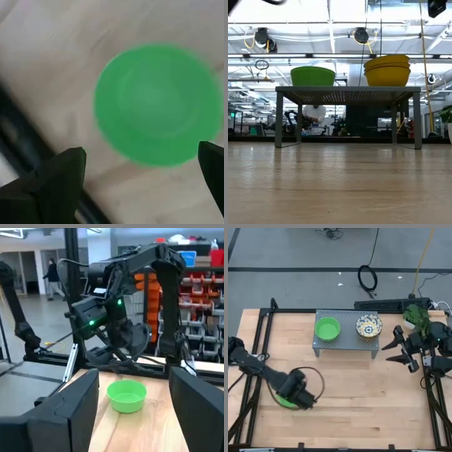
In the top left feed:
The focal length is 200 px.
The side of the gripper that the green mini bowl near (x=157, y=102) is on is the right.
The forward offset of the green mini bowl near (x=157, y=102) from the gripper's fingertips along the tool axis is 0.131 meters.
